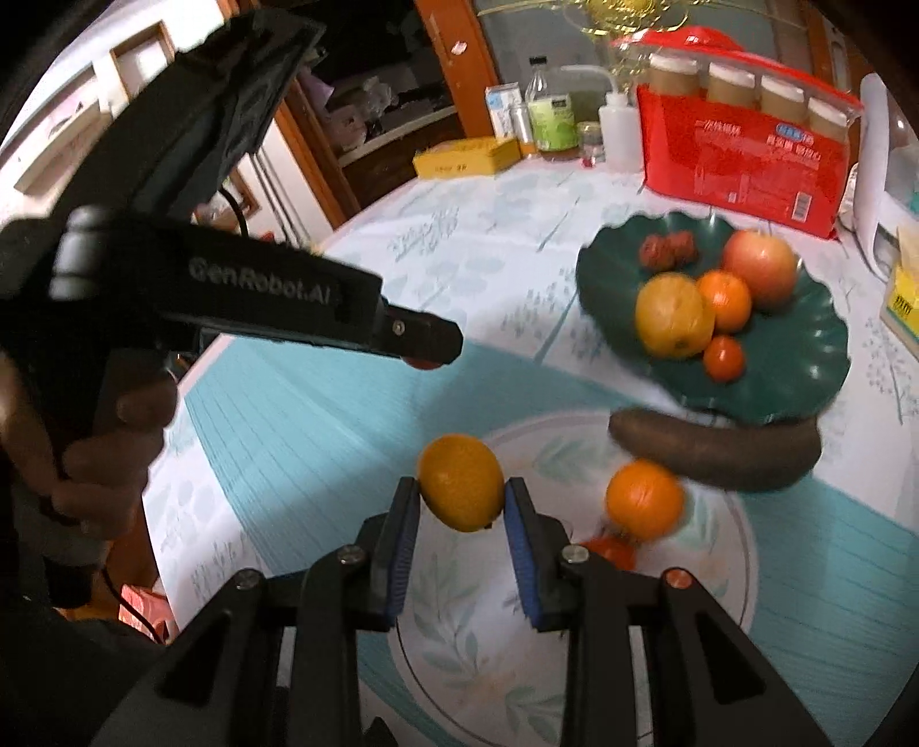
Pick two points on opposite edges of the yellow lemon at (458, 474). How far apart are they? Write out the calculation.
Physical span ~ 3.6 cm
Edges: (442, 436), (481, 528)
Span in pixels = sqrt((481 - 442)**2 + (528 - 436)**2) = 100 px
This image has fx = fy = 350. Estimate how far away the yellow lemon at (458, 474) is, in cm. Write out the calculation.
Depth = focal length * physical span / span in pixels = 350 * 3.6 / 100 = 12.6 cm
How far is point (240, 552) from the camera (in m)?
0.210
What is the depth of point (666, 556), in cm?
14.1
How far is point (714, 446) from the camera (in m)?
0.138
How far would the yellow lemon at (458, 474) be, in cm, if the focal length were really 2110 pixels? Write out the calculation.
Depth = focal length * physical span / span in pixels = 2110 * 3.6 / 100 = 76.0 cm
